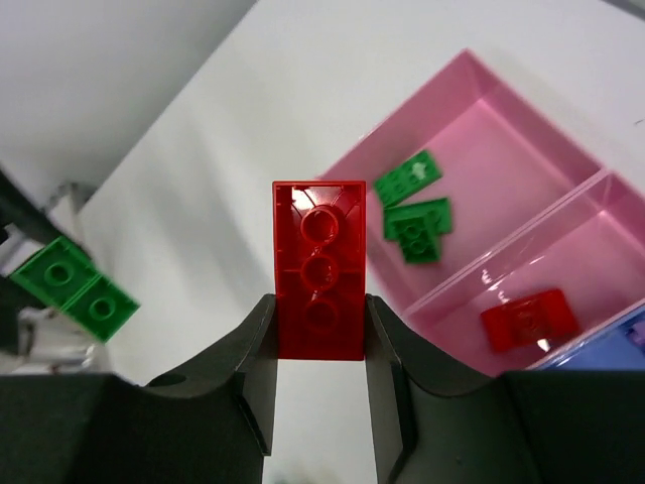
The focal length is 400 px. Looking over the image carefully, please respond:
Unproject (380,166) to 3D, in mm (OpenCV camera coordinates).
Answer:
(49, -78, 388)

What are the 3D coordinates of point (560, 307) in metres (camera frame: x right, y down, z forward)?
(0.168, 0.044, 0.286)

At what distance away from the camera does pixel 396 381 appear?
7.9 cm

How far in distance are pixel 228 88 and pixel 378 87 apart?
0.832 feet

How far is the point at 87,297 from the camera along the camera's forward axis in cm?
23.4

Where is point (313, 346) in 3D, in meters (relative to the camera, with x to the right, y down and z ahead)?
(-0.005, 0.033, 0.133)

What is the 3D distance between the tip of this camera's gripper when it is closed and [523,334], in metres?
0.208

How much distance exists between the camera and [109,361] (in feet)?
1.846

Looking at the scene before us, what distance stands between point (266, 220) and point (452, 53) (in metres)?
0.273

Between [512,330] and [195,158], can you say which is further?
[195,158]

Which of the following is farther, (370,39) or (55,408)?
(370,39)

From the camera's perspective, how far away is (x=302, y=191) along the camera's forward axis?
5.00 inches

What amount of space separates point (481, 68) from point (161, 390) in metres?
0.333

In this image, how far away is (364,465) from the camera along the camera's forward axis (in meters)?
0.347

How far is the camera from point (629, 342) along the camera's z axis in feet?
0.892

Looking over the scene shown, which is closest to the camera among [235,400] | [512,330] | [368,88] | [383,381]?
[235,400]

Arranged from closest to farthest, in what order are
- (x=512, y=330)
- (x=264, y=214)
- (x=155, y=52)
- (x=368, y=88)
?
(x=512, y=330), (x=368, y=88), (x=264, y=214), (x=155, y=52)

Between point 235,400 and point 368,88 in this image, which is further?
point 368,88

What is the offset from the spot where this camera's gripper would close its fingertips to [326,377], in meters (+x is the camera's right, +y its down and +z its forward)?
(-0.001, 0.106, 0.238)

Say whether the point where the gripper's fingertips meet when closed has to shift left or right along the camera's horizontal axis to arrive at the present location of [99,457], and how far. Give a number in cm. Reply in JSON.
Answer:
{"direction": "left", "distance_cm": 1.8}

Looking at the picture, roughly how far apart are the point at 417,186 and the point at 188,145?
38.2 cm

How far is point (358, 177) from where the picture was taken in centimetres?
38.7

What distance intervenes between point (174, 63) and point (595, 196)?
690mm

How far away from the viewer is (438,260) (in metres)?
0.353

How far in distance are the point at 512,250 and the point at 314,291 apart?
20.4cm

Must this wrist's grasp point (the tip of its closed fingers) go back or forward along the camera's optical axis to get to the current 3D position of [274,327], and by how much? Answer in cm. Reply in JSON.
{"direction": "back", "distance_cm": 2.8}

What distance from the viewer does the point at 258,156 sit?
0.513 m
